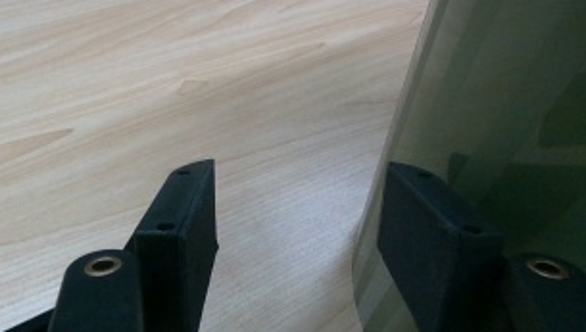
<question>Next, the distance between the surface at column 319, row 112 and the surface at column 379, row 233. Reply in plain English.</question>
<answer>Somewhere around 147 millimetres.</answer>
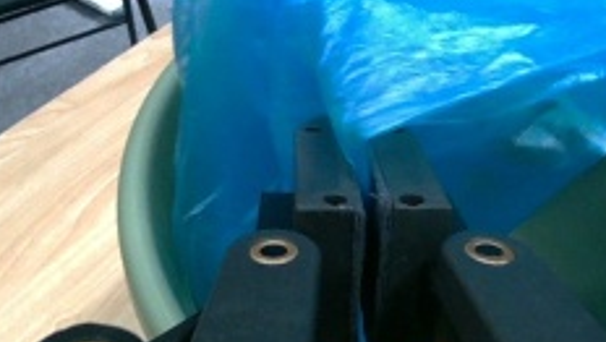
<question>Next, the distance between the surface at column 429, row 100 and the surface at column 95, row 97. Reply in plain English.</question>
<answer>Somewhere around 450 millimetres.</answer>
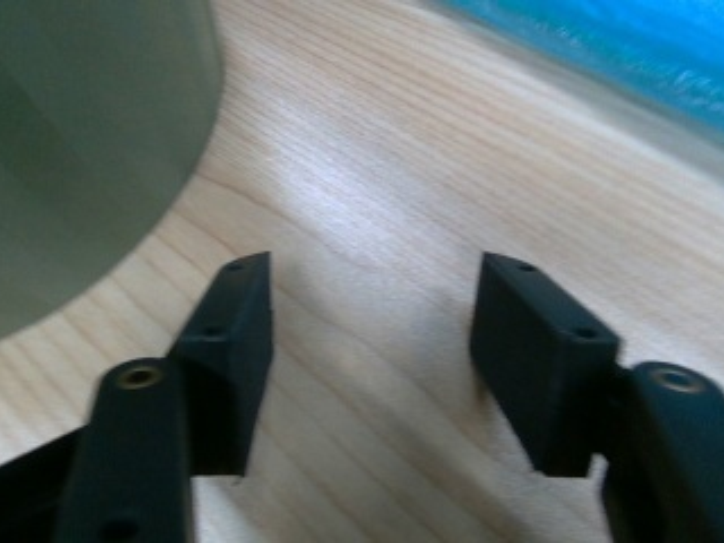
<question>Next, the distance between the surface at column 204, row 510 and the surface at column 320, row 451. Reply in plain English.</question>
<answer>Somewhere around 26 millimetres.</answer>
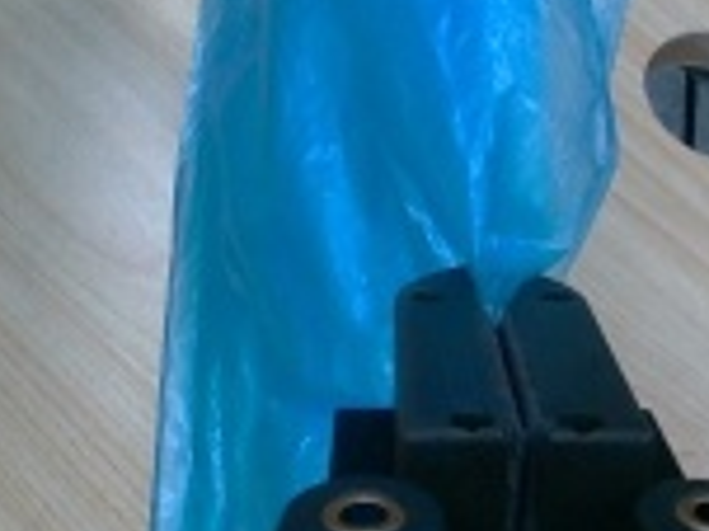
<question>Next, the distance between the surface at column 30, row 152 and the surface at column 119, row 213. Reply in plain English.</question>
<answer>Somewhere around 32 millimetres.</answer>
